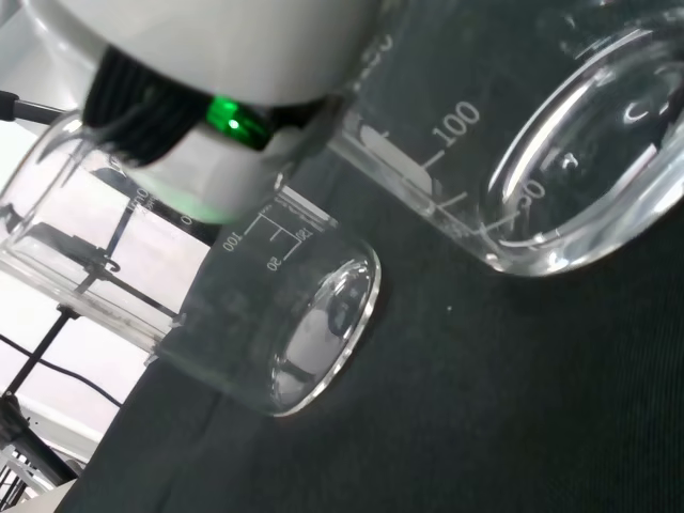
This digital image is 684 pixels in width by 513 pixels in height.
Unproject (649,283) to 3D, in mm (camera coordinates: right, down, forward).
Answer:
(47, 4, 103)

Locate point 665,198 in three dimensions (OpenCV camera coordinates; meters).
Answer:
(0.053, -0.010, 0.109)

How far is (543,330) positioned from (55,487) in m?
0.579

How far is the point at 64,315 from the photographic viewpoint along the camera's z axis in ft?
2.207

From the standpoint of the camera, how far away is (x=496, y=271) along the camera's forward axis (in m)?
0.143

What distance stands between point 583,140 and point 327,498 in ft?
0.312

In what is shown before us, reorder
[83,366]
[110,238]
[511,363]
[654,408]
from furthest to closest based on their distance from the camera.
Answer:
[83,366], [110,238], [511,363], [654,408]

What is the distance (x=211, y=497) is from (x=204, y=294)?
67 mm

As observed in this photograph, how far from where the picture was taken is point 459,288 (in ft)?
0.503

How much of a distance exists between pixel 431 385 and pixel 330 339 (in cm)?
6.2

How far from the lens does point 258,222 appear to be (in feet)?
0.734

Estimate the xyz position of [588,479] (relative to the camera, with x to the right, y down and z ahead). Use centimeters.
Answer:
(3.4, 3.1, 9.2)

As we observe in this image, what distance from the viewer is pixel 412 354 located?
15.4 cm

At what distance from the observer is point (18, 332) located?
1812 mm

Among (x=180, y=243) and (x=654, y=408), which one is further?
(x=180, y=243)

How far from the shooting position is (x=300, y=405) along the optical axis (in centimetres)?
19.1

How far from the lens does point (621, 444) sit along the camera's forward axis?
0.296 ft

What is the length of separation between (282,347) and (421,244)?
0.064 meters

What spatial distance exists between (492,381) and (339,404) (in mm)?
60

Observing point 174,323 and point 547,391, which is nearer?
point 547,391

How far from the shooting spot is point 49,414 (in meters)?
2.029

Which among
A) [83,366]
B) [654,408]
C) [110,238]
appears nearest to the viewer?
[654,408]

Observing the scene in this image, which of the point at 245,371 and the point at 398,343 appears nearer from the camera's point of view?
the point at 398,343
